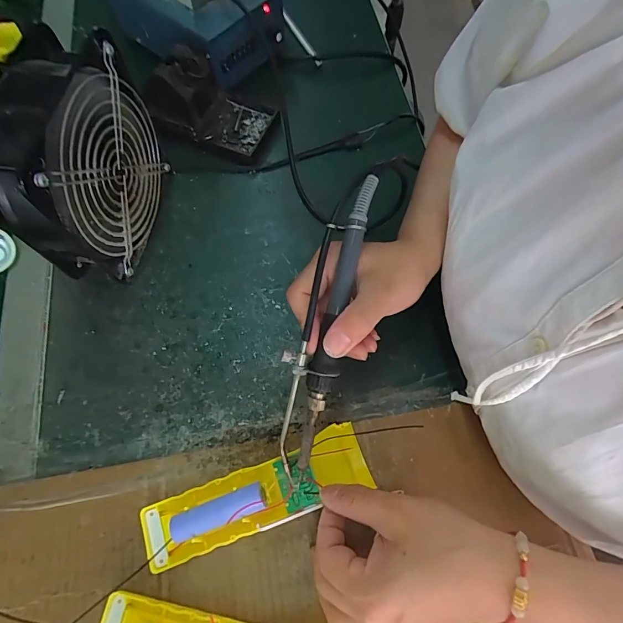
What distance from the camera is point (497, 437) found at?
0.259m

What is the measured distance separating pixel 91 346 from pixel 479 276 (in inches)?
12.10

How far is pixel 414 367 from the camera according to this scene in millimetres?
332

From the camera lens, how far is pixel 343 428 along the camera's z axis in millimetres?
281

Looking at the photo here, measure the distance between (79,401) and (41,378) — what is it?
0.124ft

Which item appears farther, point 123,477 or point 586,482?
point 123,477

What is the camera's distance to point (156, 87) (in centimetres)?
33.2

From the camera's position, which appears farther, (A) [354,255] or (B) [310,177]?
(B) [310,177]

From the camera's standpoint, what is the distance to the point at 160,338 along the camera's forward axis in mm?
333

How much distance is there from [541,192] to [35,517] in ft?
1.263

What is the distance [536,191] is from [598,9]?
78 millimetres

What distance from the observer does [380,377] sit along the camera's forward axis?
1.083 feet

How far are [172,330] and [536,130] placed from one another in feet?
0.973

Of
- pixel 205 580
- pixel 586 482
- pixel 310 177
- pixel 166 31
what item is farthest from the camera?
pixel 310 177

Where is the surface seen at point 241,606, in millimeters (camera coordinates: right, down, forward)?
(-47, 198, 259)

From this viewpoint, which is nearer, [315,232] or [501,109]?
[501,109]

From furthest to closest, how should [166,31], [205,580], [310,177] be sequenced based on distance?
[310,177]
[166,31]
[205,580]

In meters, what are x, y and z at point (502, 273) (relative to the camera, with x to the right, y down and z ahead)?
(0.112, -0.023, 0.227)

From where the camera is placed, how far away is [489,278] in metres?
0.236

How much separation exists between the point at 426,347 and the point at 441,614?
0.619 feet

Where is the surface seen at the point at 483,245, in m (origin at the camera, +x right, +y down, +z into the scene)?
(0.108, -0.041, 0.243)

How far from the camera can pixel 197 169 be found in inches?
15.35

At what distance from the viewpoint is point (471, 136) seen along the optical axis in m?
0.246
